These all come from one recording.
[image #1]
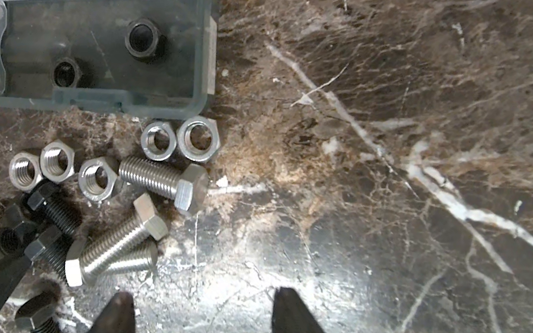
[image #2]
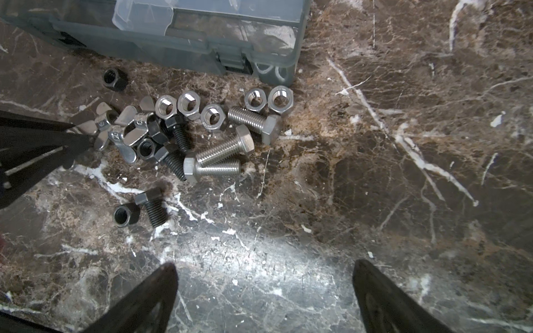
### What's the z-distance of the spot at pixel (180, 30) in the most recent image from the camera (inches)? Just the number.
8.1

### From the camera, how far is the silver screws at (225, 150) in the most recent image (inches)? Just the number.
6.5

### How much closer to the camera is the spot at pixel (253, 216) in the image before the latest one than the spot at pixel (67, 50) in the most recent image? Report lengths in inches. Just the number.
1.3

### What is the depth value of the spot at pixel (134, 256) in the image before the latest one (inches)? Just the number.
7.3

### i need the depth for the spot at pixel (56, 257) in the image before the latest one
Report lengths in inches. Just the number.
7.4

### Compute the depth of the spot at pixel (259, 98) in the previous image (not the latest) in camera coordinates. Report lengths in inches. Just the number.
7.2

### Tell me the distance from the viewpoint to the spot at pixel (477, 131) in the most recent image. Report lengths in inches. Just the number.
6.2

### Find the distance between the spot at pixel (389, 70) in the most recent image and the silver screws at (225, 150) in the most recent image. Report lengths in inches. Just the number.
6.5

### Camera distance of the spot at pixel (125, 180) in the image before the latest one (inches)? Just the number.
7.2

